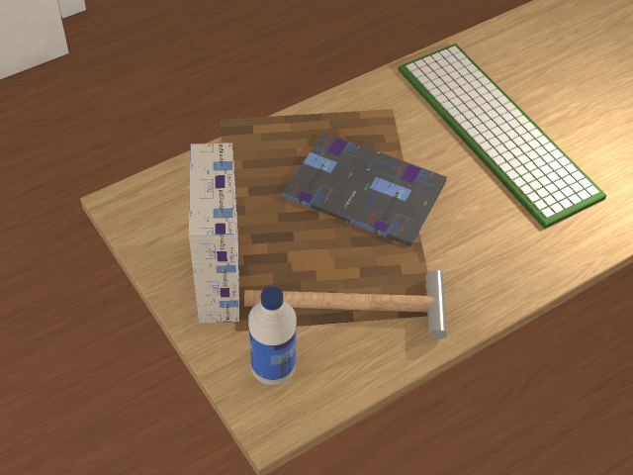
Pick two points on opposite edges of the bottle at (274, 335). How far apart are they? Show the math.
True size: about 6.3 cm
Edges: (249, 335), (295, 335)
Size in pixels = 295 - 249 = 46 px
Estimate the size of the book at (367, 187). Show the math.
True size: about 23.0 cm
Edges: (303, 163), (428, 211)
Size in pixels = sqrt((428 - 303)^2 + (211 - 163)^2) = 134 px
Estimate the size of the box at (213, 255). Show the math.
True size: about 26.9 cm
Edges: (211, 144), (215, 322)
Size in pixels = sqrt((215 - 211)^2 + (322 - 144)^2) = 178 px
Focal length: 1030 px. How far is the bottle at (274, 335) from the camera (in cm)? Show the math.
Depth = focal length * true size / size in pixels = 1030 * 6.3 / 46 = 141.1 cm
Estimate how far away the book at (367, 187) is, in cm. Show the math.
Depth = focal length * true size / size in pixels = 1030 * 23.0 / 134 = 176.8 cm
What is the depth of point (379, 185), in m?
1.725
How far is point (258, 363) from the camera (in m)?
1.463
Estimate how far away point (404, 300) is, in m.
1.563
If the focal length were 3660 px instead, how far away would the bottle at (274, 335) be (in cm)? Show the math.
Depth = focal length * true size / size in pixels = 3660 * 6.3 / 46 = 501.3 cm
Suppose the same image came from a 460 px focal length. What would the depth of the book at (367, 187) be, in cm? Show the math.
Depth = focal length * true size / size in pixels = 460 * 23.0 / 134 = 79.0 cm
